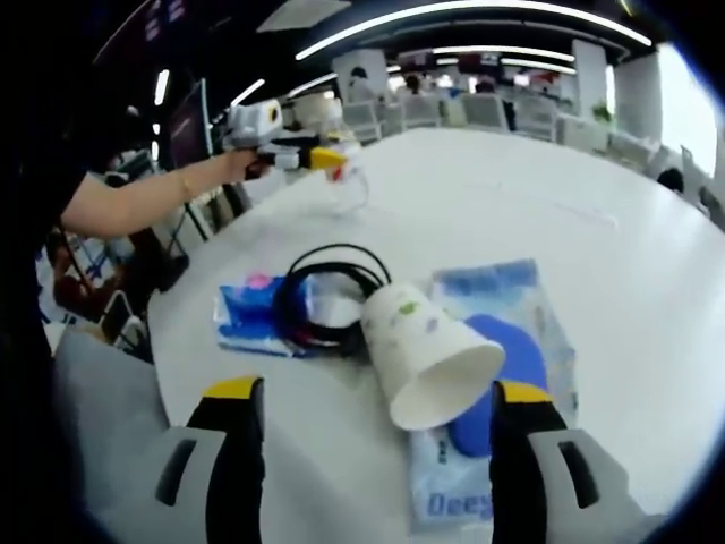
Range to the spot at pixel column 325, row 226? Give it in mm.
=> 372
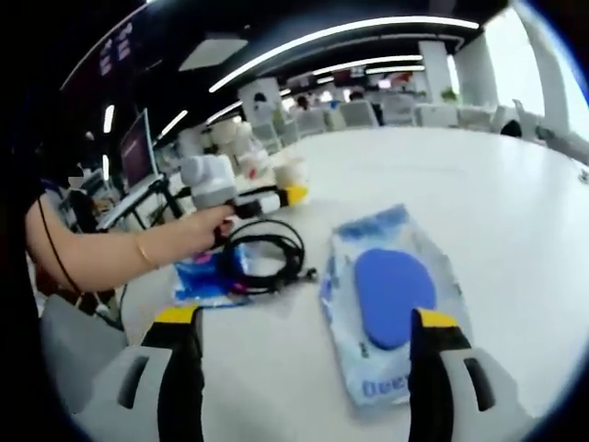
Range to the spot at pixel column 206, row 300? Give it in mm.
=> 213
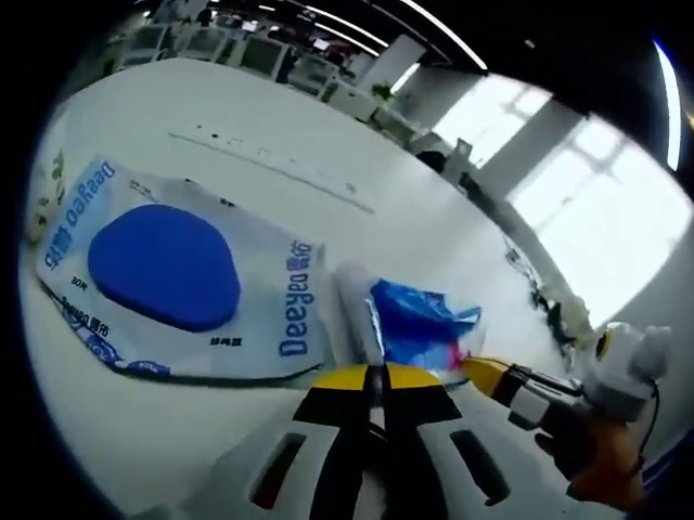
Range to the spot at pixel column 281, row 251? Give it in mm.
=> 151
